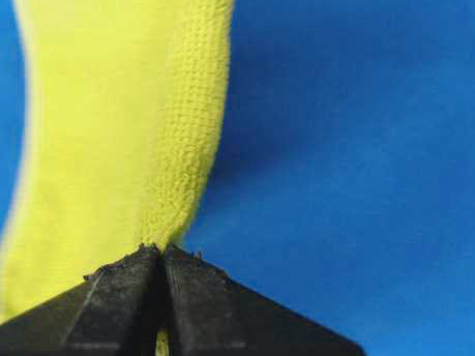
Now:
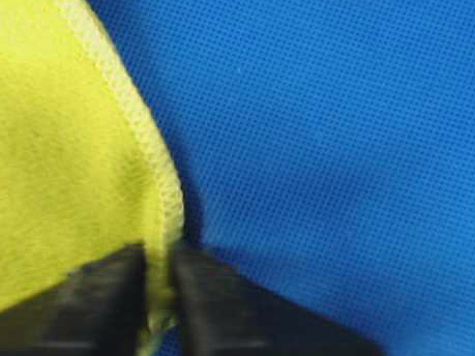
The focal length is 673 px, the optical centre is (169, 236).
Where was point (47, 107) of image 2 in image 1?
out of view
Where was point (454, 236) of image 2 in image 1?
out of view
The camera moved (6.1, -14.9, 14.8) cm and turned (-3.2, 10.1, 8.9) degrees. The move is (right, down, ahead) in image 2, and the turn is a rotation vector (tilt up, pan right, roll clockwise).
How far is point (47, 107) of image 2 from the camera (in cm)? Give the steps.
Match in image 1: out of view, so can't triangulate
Depth by eye ≈ 17.2 cm
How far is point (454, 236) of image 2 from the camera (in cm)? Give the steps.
Match in image 1: out of view, so can't triangulate
Depth by eye ≈ 17.6 cm
